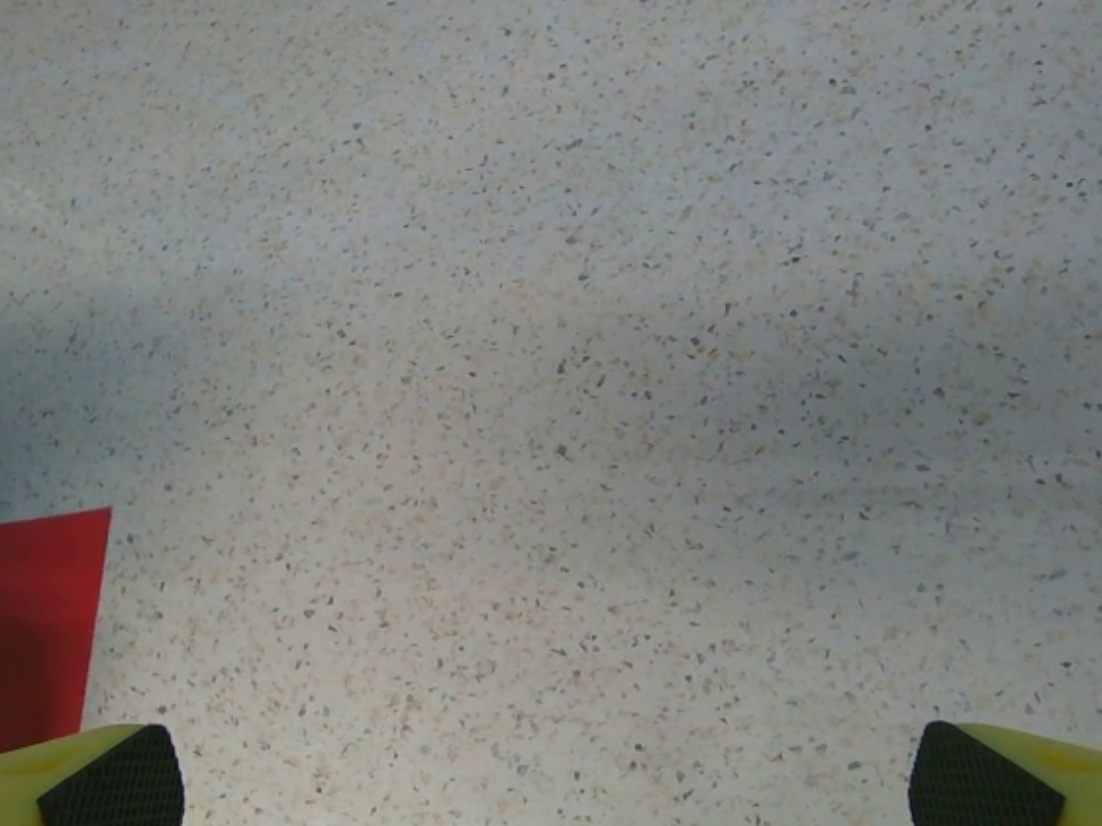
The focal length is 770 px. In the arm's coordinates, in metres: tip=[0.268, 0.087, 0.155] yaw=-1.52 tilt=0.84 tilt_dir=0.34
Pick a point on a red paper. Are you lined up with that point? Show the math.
Red paper: pixel (2, 599)
Where the gripper would land, going straight down: (701, 752)
Gap right in the picture: about -0.298 m
Gap up in the picture: about 0.065 m
Picture right, in the arm's axes = (cos(yaw), sin(yaw)) = (cos(-1.52), sin(-1.52)) = (0.051, -0.999)
Picture up, in the arm's axes = (-sin(yaw), cos(yaw)) = (0.999, 0.051)
Move = gap right * picture right + gap up * picture up = -0.298 * (0.051, -0.999) + 0.065 * (0.999, 0.051) = (0.050, 0.301) m
Target = tip + move = (0.268, 0.087) + (0.050, 0.301) = (0.318, 0.388) m
Length of the move = sqrt(0.050^2 + 0.301^2) = 0.305 m
Lined up (within 0.02 m)? 0.305 >= 0.02, so no
